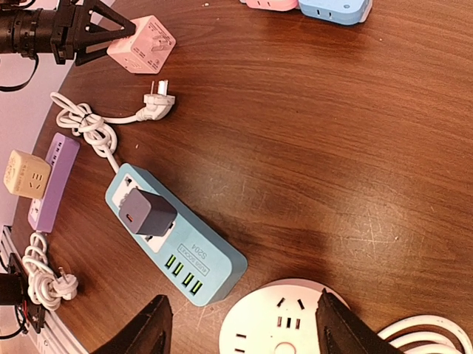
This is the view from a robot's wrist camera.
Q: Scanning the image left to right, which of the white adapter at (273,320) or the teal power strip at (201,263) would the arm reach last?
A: the white adapter
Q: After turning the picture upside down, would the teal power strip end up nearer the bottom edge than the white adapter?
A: yes
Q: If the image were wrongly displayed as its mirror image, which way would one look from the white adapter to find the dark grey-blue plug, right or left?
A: right
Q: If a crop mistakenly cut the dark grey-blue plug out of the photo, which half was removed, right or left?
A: left
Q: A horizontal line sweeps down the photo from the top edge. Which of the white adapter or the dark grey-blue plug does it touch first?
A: the dark grey-blue plug
